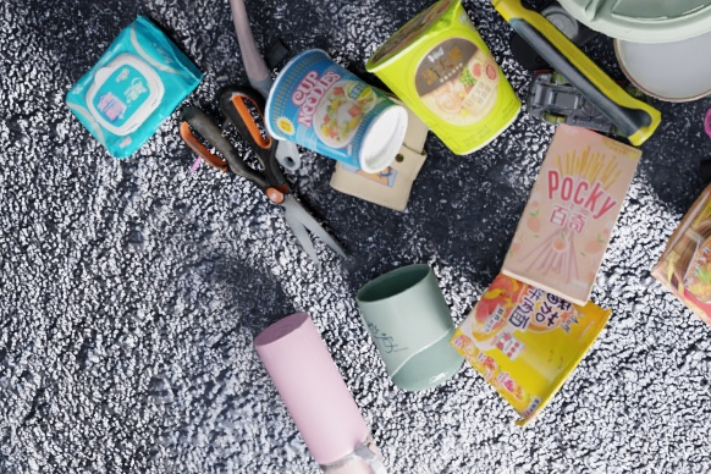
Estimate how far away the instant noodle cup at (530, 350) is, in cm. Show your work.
Endpoints: (607, 308), (517, 424)
True size ≈ 14.2 cm
Size in pixels = √((607 - 517)² + (424 - 308)²) = 147 px
Focal length ≈ 1120 px
Depth = focal length × true size / size in pixels = 1120 × 14.2 / 147 = 108.2 cm
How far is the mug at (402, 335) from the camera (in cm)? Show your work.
Endpoints: (388, 272), (436, 386)
True size ≈ 12.7 cm
Size in pixels = √((436 - 388)² + (386 - 272)²) = 124 px
Depth = focal length × true size / size in pixels = 1120 × 12.7 / 124 = 114.7 cm
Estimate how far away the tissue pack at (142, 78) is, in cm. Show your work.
Endpoints: (174, 42), (90, 132)
True size ≈ 12.6 cm
Size in pixels = √((174 - 90)² + (132 - 42)²) = 123 px
Depth = focal length × true size / size in pixels = 1120 × 12.6 / 123 = 114.7 cm
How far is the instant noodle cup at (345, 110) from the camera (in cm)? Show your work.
Endpoints: (274, 81), (403, 141)
True size ≈ 13.6 cm
Size in pixels = √((403 - 274)² + (141 - 81)²) = 142 px
Depth = focal length × true size / size in pixels = 1120 × 13.6 / 142 = 107.3 cm
